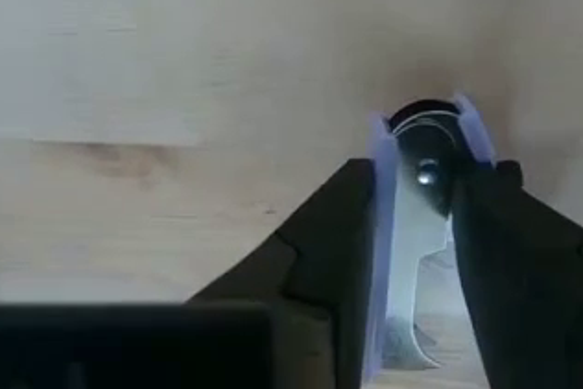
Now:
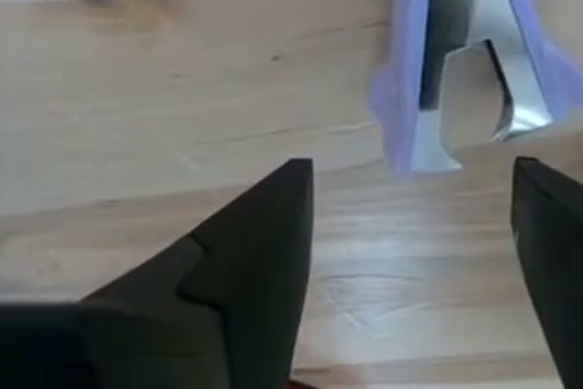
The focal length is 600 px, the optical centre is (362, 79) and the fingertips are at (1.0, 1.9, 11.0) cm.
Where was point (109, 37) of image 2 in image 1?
[108, 178]
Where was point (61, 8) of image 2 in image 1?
[62, 150]
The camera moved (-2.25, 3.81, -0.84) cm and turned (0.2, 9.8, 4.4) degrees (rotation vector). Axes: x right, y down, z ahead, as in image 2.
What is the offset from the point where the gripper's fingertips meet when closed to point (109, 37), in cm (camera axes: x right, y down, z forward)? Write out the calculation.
In image 1: (108, 178)
Lens distortion: small
Without the rotation = (108, 178) rotated by (-0.2, -9.8, -4.4) degrees = (-14, 215)
Parallax in y = 215 - 37 = 178 px
Pixels from centre = 215 - 79 = 136 px
Depth = (focal length * move down - pixels from centre * move ahead) / parallax = (600 * 3.81 - 136 * (-0.84)) / 178 = (2286 - (-114.24)) / 178 = 2400.24 / 178 = 13.5 cm
Right of the camera = (x - centre x) * depth / focal length = (109 - 362) * 13.5 / 600 = -5.7 cm
Down from the camera = (y - centre y) * depth / focal length = (37 - 79) * 13.5 / 600 = -0.9 cm
Offset = (right, down, depth) - fingertips = (-5.7, -0.9, 13.5) - (1.0, 1.9, 11.0) = (-6.7, -2.8, 2.5) cm
Is that point where the fingertips would close? no
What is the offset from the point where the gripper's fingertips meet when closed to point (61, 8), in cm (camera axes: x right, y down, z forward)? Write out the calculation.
In image 1: (62, 150)
Lens distortion: small
Without the rotation = (62, 150) rotated by (-0.2, -9.8, -4.4) degrees = (-72, 190)
Parallax in y = 190 - 8 = 182 px
Pixels from centre = 190 - 79 = 111 px
Depth = (focal length * move down - pixels from centre * move ahead) / parallax = (600 * 3.81 - 111 * (-0.84)) / 182 = (2286 - (-93.24)) / 182 = 2379.24 / 182 = 13.1 cm
Right of the camera = (x - centre x) * depth / focal length = (61 - 362) * 13.1 / 600 = -6.6 cm
Down from the camera = (y - centre y) * depth / focal length = (8 - 79) * 13.1 / 600 = -1.6 cm
Offset = (right, down, depth) - fingertips = (-6.6, -1.6, 13.1) - (1.0, 1.9, 11.0) = (-7.6, -3.5, 2.1) cm
Is that point where the fingertips would close? no
